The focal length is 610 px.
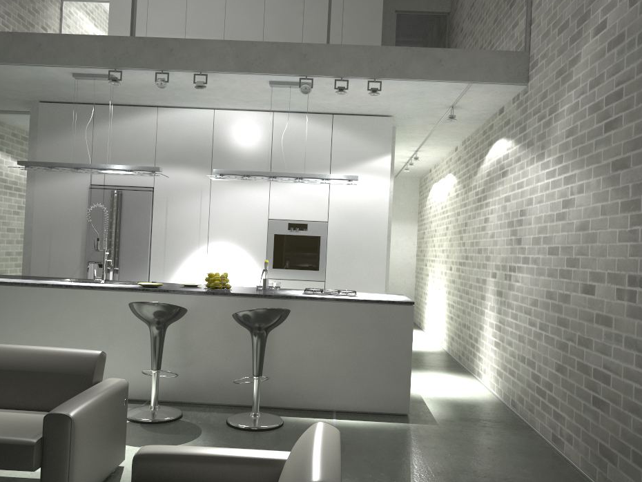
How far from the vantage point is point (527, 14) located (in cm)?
569

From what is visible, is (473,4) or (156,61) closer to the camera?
(156,61)

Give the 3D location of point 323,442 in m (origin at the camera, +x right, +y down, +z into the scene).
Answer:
(0.01, 0.70, 2.12)

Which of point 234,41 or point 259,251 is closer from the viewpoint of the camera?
point 234,41

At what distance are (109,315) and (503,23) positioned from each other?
16.5ft

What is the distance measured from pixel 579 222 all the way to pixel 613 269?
64 centimetres

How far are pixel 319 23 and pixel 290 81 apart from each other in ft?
12.7

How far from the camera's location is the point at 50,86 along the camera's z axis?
259 inches

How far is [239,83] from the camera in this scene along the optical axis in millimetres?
6106

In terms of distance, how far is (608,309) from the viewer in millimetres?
3779

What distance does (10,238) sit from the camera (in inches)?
311

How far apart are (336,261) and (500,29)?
315 cm

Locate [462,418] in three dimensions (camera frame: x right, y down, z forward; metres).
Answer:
(1.21, 1.52, 5.24)

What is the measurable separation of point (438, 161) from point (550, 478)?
7.20 metres

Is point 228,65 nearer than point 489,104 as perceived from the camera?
Yes

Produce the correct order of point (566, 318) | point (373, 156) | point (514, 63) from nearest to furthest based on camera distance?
point (566, 318), point (514, 63), point (373, 156)

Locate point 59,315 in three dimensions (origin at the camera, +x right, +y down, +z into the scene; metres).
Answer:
(-2.28, 0.65, 5.31)

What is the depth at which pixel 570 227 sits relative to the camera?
4.46 m

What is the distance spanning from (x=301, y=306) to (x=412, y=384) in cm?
197

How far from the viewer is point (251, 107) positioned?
7.10 metres

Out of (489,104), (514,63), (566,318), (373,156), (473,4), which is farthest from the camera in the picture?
(473,4)

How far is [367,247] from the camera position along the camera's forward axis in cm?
715

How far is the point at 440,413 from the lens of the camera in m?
5.38
